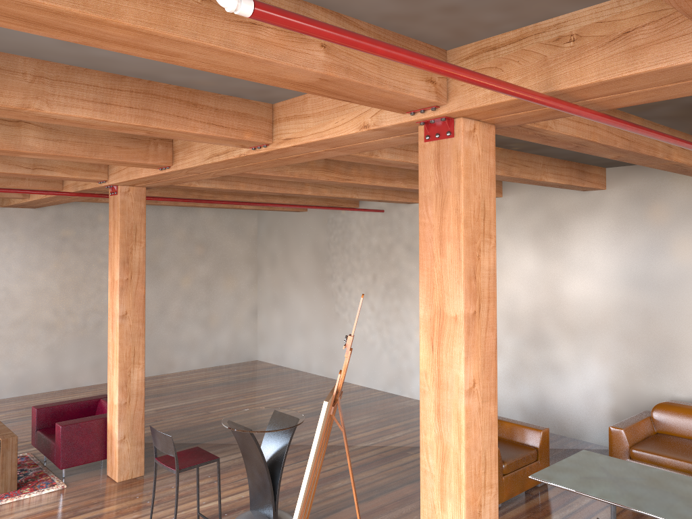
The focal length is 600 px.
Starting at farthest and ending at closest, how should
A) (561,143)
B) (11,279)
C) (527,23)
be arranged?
(11,279) > (561,143) > (527,23)

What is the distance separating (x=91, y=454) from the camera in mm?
6343

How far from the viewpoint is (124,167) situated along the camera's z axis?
5885mm

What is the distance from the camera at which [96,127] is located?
3.45m

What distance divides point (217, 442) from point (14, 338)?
4.53 metres

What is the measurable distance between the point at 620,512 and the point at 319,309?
22.0ft

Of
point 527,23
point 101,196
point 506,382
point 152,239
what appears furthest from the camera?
point 152,239

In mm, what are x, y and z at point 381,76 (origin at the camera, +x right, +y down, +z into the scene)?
(155, -676, 2608)

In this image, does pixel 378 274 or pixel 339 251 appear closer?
pixel 378 274

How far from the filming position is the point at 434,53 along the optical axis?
2.85m

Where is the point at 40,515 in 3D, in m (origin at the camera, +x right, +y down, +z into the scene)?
(-2.78, 2.58, 5.44)

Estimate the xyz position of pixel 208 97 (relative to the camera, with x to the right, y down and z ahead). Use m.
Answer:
(-0.85, -0.83, 3.69)

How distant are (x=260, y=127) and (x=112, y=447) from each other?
4.22 m

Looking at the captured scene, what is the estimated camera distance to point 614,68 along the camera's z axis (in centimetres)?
231

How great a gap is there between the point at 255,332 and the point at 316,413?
444 cm

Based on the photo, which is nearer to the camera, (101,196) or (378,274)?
(101,196)

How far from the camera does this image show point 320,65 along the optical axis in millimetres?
2377

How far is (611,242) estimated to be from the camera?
7.26 meters

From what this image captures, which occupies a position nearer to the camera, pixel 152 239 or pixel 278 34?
pixel 278 34

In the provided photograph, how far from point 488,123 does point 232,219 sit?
9910mm

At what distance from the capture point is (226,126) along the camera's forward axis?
376 cm

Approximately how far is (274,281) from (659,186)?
7.71 m

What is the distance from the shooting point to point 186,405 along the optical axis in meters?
9.19
